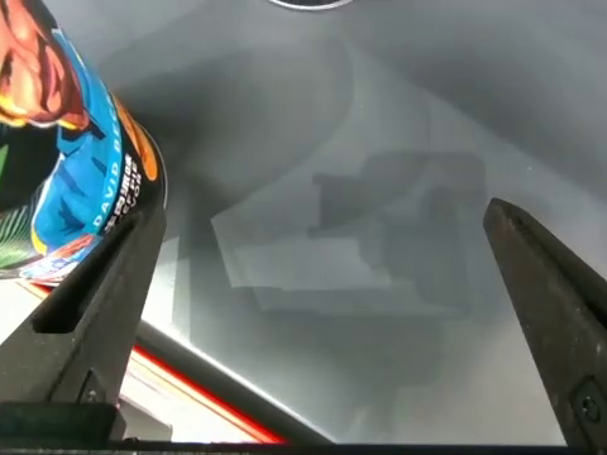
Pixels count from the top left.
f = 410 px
1. Please tell me the depth of the surface at (436,106) as seen from the camera. Report lengths in cm. Format: JSON
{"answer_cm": 17.4}
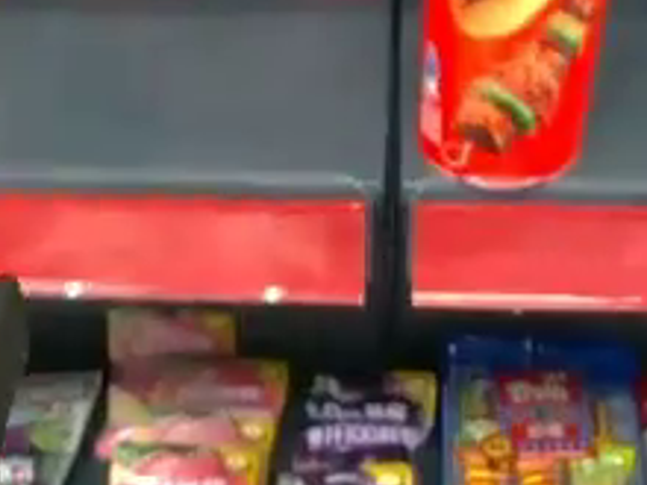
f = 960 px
2. Please tell me the depth of the surface at (213,454) as seen from the camera. Report lengths in cm. Format: JSON
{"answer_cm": 72.7}
